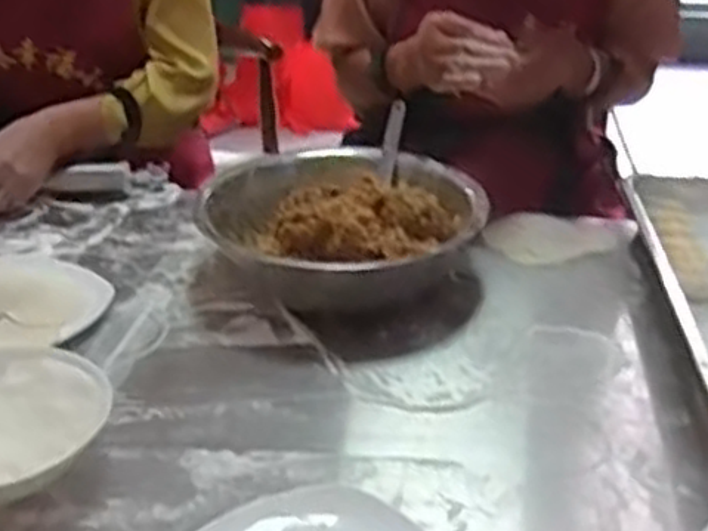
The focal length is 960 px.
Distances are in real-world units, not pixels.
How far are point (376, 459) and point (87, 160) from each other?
60.4 cm

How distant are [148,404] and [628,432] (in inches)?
14.96

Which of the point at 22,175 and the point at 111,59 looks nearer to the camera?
the point at 22,175

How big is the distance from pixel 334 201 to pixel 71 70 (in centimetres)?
49.3

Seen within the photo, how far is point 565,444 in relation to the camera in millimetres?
730

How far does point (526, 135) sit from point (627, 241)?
25.1 cm

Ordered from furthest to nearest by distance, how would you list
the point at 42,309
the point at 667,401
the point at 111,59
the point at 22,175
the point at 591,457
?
the point at 111,59 > the point at 22,175 > the point at 42,309 > the point at 667,401 > the point at 591,457

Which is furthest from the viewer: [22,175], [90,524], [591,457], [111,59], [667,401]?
[111,59]

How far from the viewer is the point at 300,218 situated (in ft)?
2.901

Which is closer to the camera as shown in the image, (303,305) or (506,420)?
(506,420)

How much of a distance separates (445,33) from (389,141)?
0.412 ft

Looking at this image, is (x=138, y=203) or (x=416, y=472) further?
(x=138, y=203)

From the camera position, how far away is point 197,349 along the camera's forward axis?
85.3cm

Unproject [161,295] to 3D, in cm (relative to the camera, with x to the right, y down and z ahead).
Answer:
(-18.6, 2.9, 93.1)

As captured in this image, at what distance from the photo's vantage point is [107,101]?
1.128 m

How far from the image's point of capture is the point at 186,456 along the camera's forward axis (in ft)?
2.337

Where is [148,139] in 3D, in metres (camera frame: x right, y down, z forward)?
(-0.246, -0.150, 1.159)

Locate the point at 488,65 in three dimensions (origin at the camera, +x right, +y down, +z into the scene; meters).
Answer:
(0.132, -0.195, 0.953)

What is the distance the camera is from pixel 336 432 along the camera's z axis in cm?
74.2

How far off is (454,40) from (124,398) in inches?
18.92

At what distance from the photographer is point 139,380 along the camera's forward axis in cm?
80.8

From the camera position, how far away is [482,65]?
95.5 cm

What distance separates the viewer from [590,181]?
3.942ft
